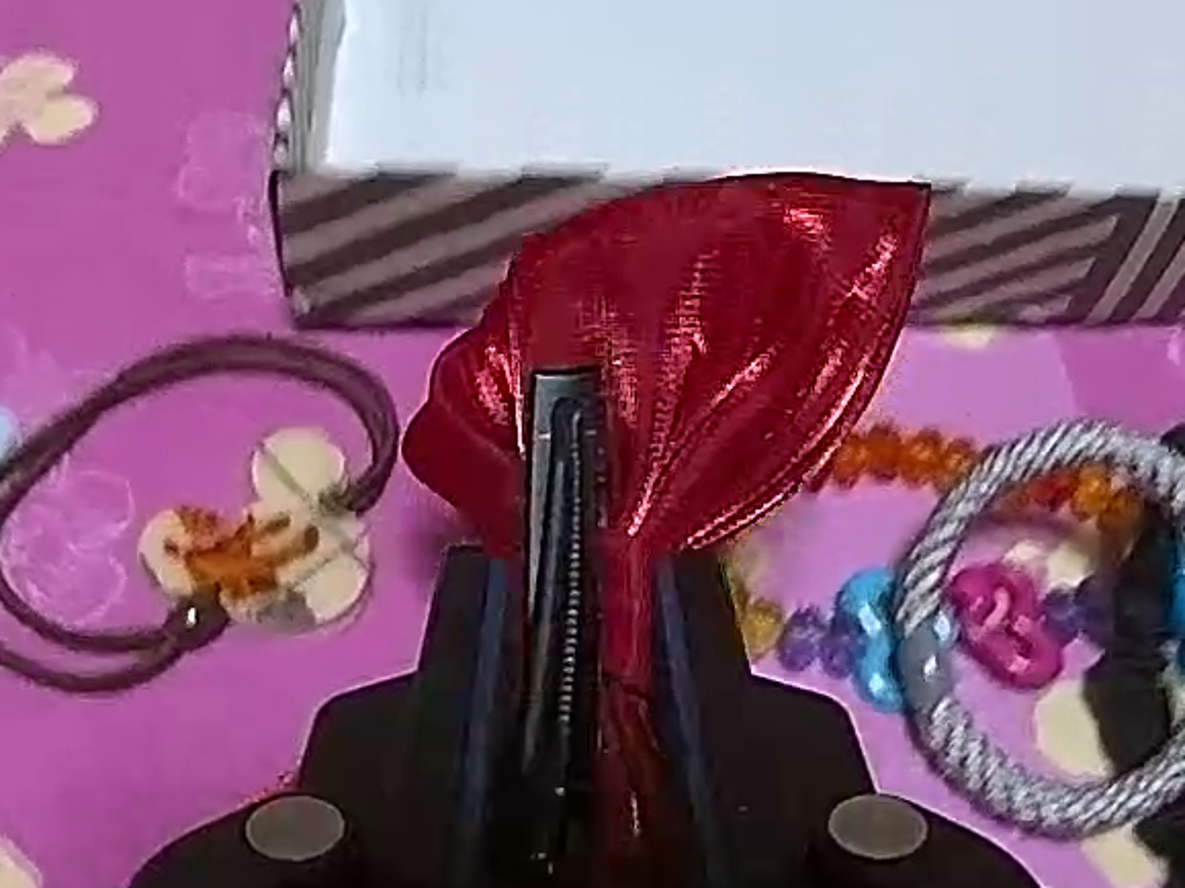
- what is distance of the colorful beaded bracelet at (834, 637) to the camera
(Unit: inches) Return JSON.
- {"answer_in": 7.3}
